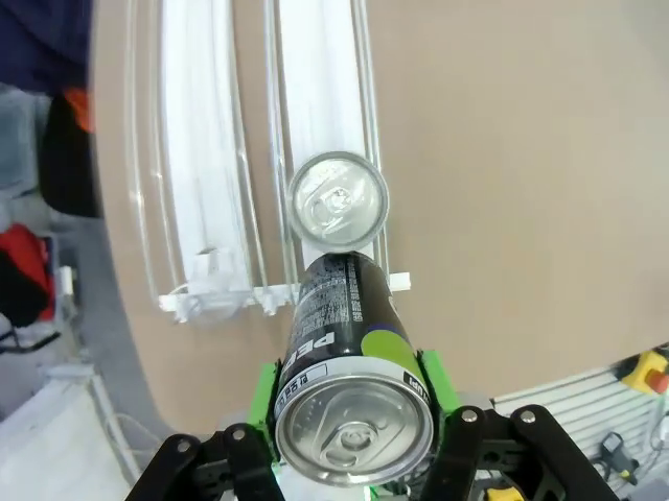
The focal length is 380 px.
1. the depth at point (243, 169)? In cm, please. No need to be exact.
33cm
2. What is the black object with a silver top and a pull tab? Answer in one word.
Can
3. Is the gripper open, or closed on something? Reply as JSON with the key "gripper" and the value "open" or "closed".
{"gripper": "closed"}
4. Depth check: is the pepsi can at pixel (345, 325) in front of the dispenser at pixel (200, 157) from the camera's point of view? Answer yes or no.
yes
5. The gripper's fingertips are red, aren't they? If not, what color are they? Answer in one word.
Green
